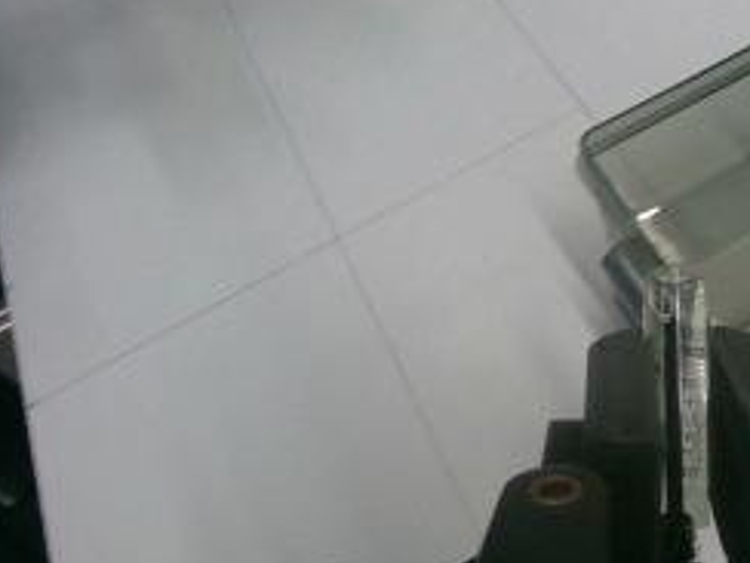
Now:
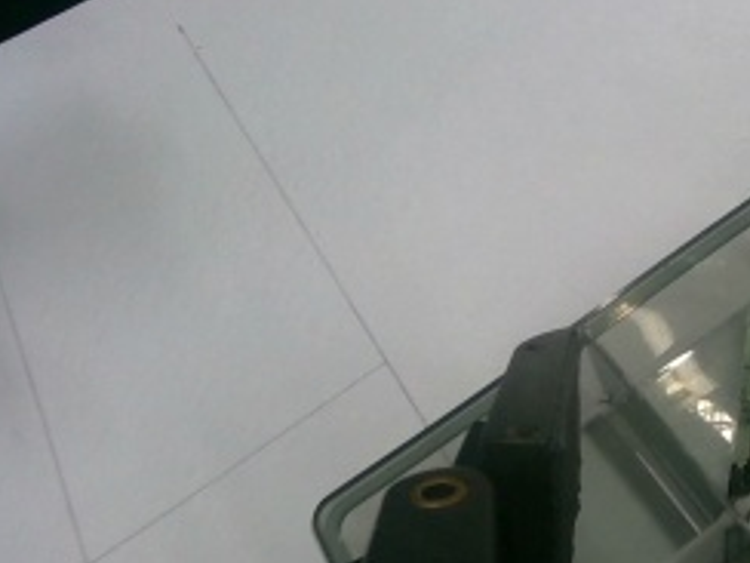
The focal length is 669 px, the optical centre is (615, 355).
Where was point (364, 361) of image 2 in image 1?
[562, 104]
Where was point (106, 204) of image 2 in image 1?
out of view
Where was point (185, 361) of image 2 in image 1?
[408, 100]
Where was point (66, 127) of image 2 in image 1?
out of view
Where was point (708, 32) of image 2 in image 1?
out of view
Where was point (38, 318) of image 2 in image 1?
[278, 67]
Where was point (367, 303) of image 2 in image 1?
[563, 63]
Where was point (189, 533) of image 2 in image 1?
[420, 218]
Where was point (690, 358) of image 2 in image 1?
out of view
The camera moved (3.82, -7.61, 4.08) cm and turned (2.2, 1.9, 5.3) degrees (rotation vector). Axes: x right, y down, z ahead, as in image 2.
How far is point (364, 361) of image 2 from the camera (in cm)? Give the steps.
Match in image 1: (562, 104)
Lens distortion: small
With the camera's turn undone = (562, 104) rotated by (-2.2, -1.9, -5.3) degrees = (519, 139)
Parallax in y = 139 − 361 = -222 px
Pixels from centre = 139 − 355 = -216 px
Depth = (focal length × move down − pixels from centre × move ahead) ÷ parallax = (669 × (-7.61) − (-216) × 4.08) ÷ (-222) = (-5091.09 − (-881.28)) ÷ (-222) = -4209.81 ÷ (-222) = 19.0 cm
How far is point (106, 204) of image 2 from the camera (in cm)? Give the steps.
Match in image 1: out of view, so can't triangulate
Estimated depth ≈ 23.2 cm
